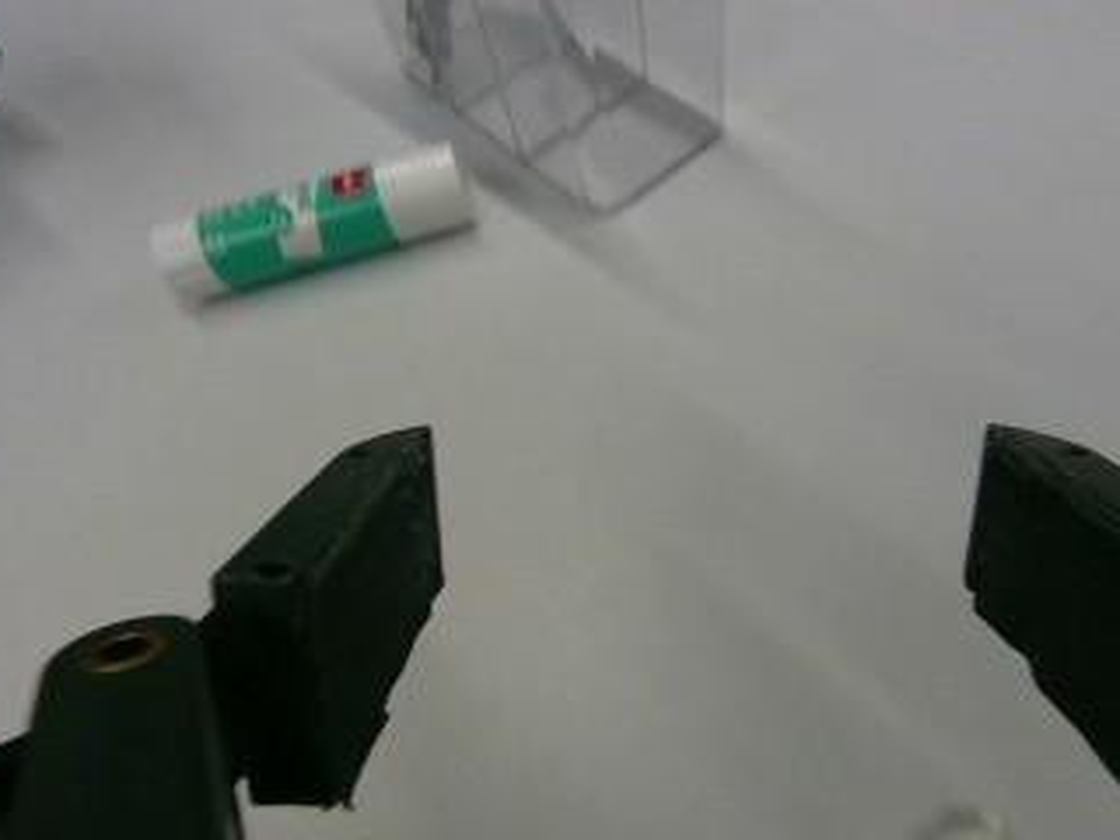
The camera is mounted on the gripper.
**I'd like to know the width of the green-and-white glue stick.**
Looks like 25 millimetres.

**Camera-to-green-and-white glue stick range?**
Its depth is about 232 millimetres.

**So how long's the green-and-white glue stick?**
Probably 95 millimetres.

